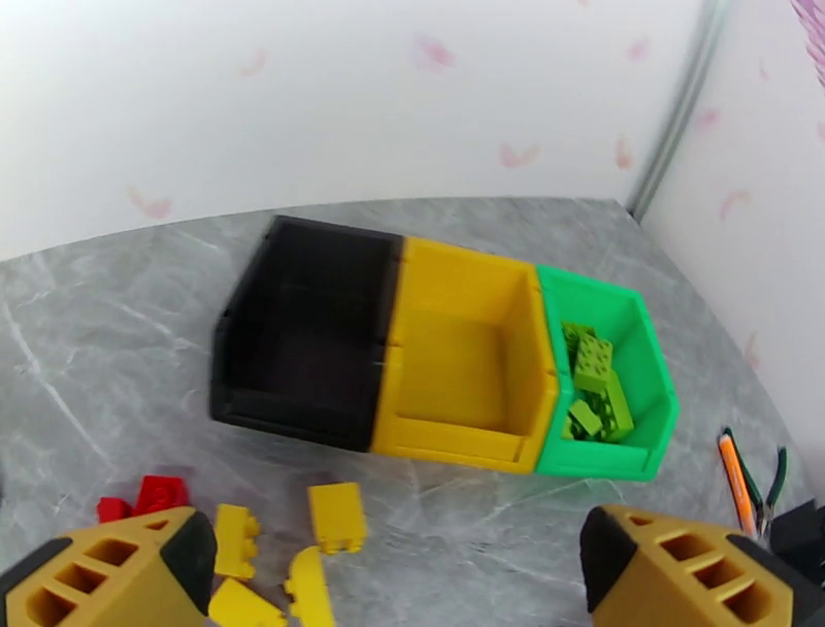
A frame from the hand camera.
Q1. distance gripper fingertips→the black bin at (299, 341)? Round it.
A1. 0.30 m.

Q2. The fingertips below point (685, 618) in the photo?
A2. No.

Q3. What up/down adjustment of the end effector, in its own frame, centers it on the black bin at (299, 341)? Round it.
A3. Down by 0.10 m.

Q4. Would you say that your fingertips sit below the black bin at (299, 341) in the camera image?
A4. Yes.

